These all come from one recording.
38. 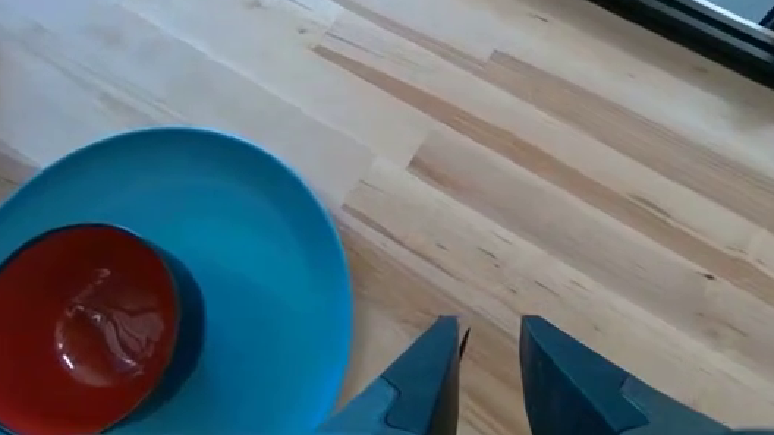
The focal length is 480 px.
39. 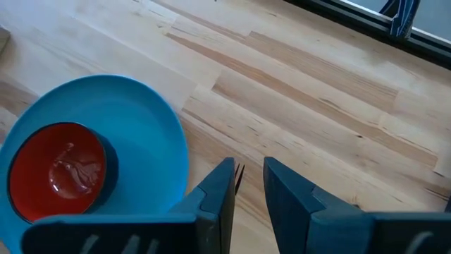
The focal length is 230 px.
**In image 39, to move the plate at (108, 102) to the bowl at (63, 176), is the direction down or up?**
down

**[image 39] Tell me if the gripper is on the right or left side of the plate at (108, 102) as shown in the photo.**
right

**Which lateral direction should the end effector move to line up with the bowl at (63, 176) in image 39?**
left

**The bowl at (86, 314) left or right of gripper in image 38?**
left

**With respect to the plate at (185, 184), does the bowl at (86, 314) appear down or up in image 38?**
down

